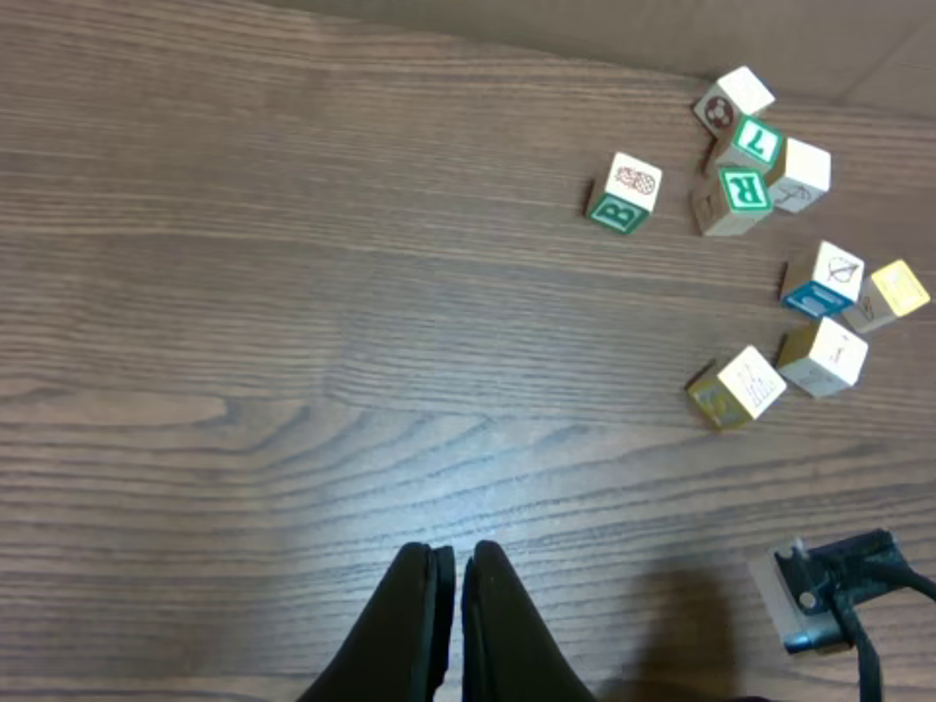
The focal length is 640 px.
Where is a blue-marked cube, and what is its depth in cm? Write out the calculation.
Location: (821, 281)
Edge pixels: (788, 264), (856, 298)
Size in pixels = √((856 − 788)² + (298 − 264)²) = 76 px
Physical size ≈ 4.3 cm
Distance from the camera = focal length × physical size / size in pixels = 640 × 4.3 / 76 = 36.2 cm
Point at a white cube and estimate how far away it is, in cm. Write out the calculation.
Location: (821, 351)
Edge pixels: (803, 388), (841, 328)
Size in pixels = √((841 − 803)² + (388 − 328)²) = 71 px
Physical size ≈ 3.9 cm
Distance from the camera = focal length × physical size / size in pixels = 640 × 3.9 / 71 = 35.2 cm
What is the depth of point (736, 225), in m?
0.39
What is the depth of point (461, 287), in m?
0.35
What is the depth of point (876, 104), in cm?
46.9
